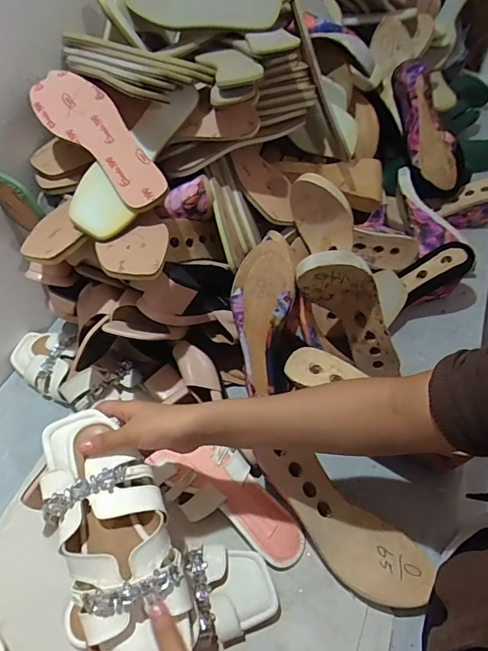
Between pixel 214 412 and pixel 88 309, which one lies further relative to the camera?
pixel 88 309

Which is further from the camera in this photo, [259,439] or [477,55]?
[477,55]

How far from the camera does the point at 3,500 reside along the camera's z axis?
1.916ft

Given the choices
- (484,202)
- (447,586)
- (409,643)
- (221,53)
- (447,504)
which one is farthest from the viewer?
(484,202)

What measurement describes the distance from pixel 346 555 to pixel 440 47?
978mm

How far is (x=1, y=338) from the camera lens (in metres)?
0.665

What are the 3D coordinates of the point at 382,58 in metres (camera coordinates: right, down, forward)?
(0.248, -0.478, 0.771)

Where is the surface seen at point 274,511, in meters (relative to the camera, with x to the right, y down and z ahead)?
(0.038, 0.227, 0.526)

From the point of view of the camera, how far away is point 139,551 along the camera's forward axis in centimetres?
38.0

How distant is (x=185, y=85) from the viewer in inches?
20.99

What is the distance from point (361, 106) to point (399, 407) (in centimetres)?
60.5

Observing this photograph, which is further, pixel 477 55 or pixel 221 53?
pixel 477 55

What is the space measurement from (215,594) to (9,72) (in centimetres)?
69.8

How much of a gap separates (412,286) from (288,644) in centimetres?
50.7

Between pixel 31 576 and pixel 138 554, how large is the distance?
237mm

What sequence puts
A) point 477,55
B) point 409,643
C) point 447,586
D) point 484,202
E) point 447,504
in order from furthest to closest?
point 477,55 > point 484,202 > point 447,504 > point 409,643 > point 447,586

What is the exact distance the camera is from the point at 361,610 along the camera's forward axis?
0.475 meters

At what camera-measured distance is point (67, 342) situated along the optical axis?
686mm

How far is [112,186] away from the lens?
53.1 centimetres

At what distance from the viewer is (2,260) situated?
634 millimetres

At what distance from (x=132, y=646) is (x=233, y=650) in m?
0.140

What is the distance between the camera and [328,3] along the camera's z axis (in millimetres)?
818

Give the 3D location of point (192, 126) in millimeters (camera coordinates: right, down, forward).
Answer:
(-67, -260, 561)
